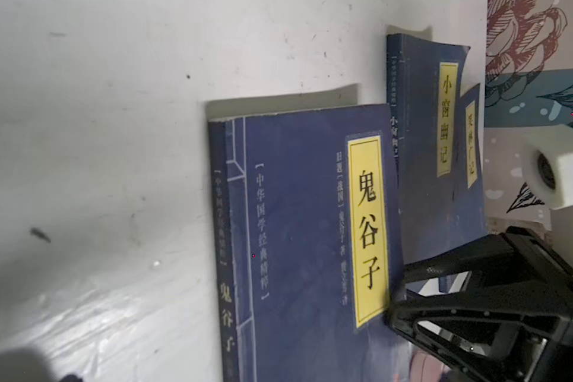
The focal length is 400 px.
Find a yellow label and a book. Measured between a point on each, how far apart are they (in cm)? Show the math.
Yellow label: at (364, 151), depth ≈ 20.4 cm
Book: at (305, 188), depth ≈ 16.8 cm
Gap across the image ≈ 3.8 cm
Depth gap = 20.4 - 16.8 = 3.6 cm
Total distance = √(gap across the image² + depth gap²) = √(3.8² + 3.6²) = 5.2 cm
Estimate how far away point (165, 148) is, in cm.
12.0
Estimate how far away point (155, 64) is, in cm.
11.5
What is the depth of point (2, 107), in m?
0.084
